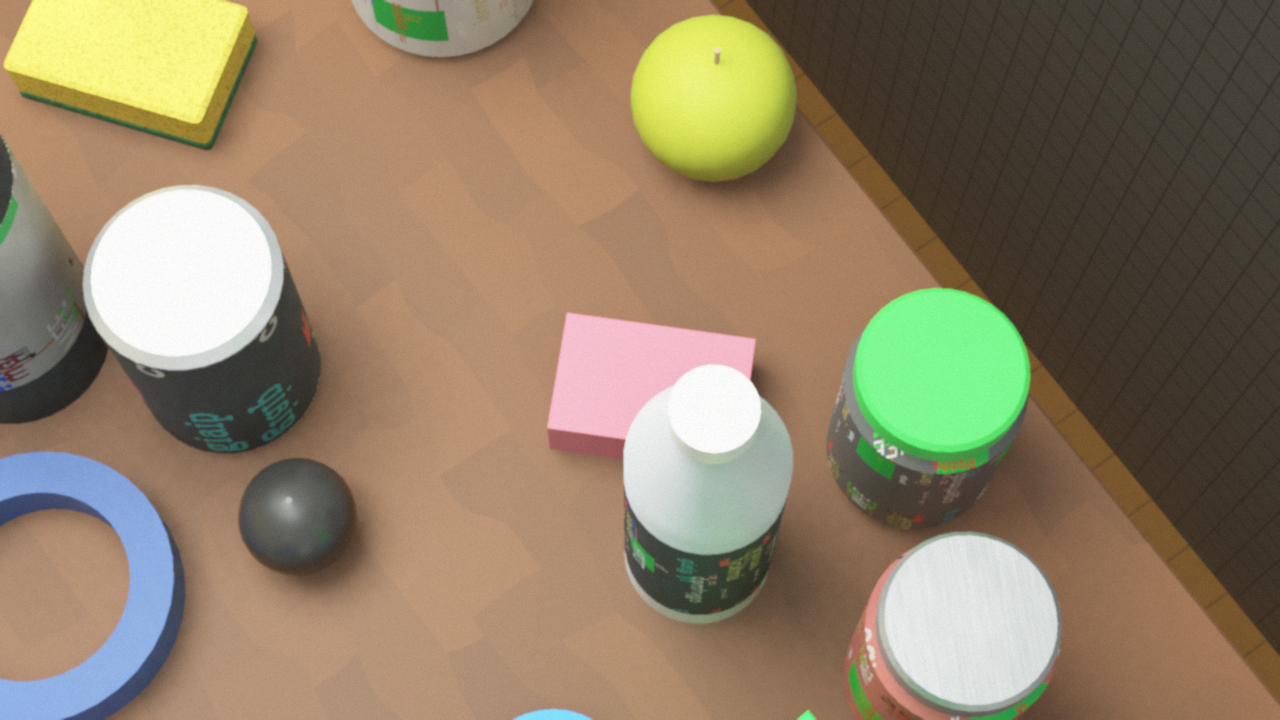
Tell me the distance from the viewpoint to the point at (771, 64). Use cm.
It's about 87 centimeters away.

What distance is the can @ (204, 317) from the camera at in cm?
I'd say 78 centimeters.

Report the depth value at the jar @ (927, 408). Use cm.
It's 77 centimeters away.

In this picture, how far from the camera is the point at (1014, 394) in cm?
Roughly 78 centimeters.

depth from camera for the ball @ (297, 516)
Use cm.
I'd estimate 82 centimeters.

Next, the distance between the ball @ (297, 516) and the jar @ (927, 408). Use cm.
Close to 24 centimeters.

